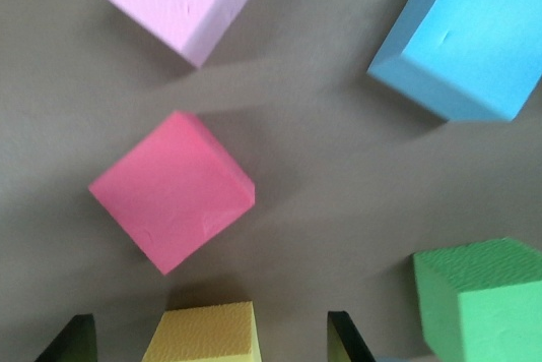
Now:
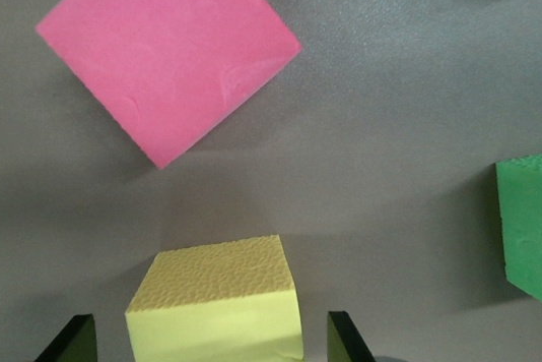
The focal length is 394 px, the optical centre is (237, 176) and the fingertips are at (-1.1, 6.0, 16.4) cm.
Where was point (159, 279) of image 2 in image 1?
[164, 337]
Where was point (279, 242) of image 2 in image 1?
[251, 309]
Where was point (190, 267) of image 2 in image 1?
[185, 328]
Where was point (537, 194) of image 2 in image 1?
[432, 284]
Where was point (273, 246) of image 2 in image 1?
[245, 313]
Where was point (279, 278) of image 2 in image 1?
[243, 343]
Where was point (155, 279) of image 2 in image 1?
[161, 337]
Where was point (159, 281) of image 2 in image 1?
[164, 339]
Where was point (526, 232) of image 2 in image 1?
[430, 308]
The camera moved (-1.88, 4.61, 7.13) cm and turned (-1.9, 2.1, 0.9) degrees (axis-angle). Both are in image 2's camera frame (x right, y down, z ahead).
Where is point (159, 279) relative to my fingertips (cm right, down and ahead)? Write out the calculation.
In image 1: (164, 337)
Lens distortion: small
Corrected for the turn = (164, 337) rotated by (1.9, -2.1, -0.9) degrees = (152, 324)
Disparity in y = 324 - 279 = 45 px
Pixels from centre = 324 - 176 = 148 px
Depth = (focal length * move down - pixels from centre * move ahead) / disparity = (394 * 4.61 - 148 * 7.13) / 45 = (1816.34 - 1055.24) / 45 = 761.1 / 45 = 16.9 cm
Right of the camera = (x - centre x) * depth / focal length = (159 - 237) * 16.9 / 394 = -3.3 cm
Down from the camera = (y - centre y) * depth / focal length = (279 - 176) * 16.9 / 394 = 4.4 cm
From the fingertips = (right, down, depth) - fingertips = (-3.3, 4.4, 16.9) - (-1.1, 6.0, 16.4) = (-2.2, -1.6, 0.5) cm
Between the fingers? maybe
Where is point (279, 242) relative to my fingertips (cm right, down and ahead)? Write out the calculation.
In image 1: (251, 309)
Lens distortion: small
Corrected for the turn = (251, 309) rotated by (1.9, -2.1, -0.9) degrees = (238, 294)
Disparity in y = 294 - 242 = 52 px
Pixels from centre = 294 - 176 = 118 px
Depth = (focal length * move down - pixels from centre * move ahead) / disparity = (394 * 4.61 - 118 * 7.13) / 52 = (1816.34 - 841.34) / 52 = 975 / 52 = 18.8 cm
Right of the camera = (x - centre x) * depth / focal length = (279 - 237) * 18.8 / 394 = 2.0 cm
Down from the camera = (y - centre y) * depth / focal length = (242 - 176) * 18.8 / 394 = 3.1 cm
From the fingertips = (right, down, depth) - fingertips = (2.0, 3.1, 18.8) - (-1.1, 6.0, 16.4) = (3.1, -2.9, 2.4) cm
Between the fingers? no
